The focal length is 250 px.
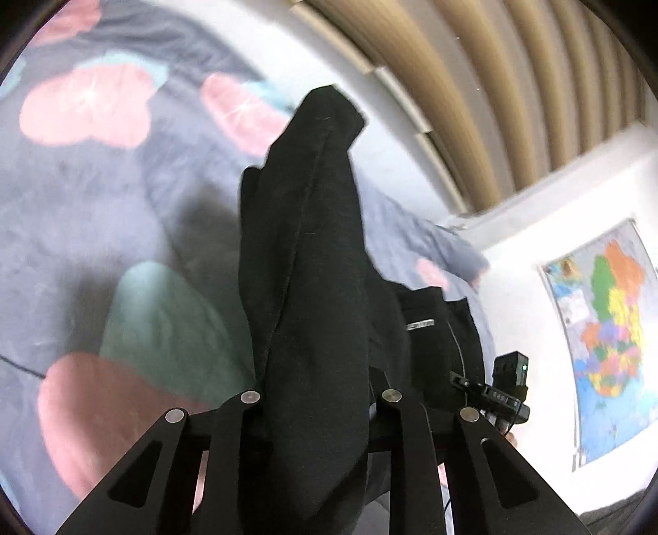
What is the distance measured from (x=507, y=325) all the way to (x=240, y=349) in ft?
3.309

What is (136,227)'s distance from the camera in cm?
20.4

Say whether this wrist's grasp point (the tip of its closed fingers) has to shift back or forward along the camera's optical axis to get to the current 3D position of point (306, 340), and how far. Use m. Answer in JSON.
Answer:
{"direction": "back", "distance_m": 0.044}

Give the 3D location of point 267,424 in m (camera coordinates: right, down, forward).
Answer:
(-0.019, 0.047, 0.071)

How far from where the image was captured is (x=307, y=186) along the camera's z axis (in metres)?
0.119

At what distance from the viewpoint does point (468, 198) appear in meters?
0.786

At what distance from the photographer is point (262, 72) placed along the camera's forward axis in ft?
1.437

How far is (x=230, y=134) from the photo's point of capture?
1.195 feet

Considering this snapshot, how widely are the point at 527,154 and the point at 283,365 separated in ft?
3.220

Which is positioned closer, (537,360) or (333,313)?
(333,313)

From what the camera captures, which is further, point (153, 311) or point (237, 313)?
point (237, 313)

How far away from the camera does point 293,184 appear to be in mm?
122

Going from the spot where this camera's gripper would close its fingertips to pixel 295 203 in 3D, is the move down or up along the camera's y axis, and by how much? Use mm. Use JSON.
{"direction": "up", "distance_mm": 70}

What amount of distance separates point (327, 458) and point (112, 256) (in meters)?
0.241

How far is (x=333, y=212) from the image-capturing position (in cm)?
11.6

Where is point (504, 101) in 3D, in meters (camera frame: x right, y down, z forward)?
(0.500, -0.495, 0.447)

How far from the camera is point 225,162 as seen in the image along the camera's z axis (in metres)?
0.340

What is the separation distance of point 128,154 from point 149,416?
28.4 centimetres

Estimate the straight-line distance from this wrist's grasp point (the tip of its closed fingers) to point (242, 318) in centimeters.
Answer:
15.4

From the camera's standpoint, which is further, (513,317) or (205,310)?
(513,317)

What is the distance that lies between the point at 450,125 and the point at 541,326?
0.817 m

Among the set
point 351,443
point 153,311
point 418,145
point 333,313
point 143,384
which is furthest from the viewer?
point 418,145

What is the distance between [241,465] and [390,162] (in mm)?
801

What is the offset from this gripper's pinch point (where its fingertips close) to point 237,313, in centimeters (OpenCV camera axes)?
(-9.3, 0.2, 12.5)

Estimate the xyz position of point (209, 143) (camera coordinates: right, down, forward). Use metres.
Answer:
(-0.179, -0.208, 0.321)

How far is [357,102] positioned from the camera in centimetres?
53.3

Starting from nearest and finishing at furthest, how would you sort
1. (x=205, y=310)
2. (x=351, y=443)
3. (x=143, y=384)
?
1. (x=351, y=443)
2. (x=143, y=384)
3. (x=205, y=310)
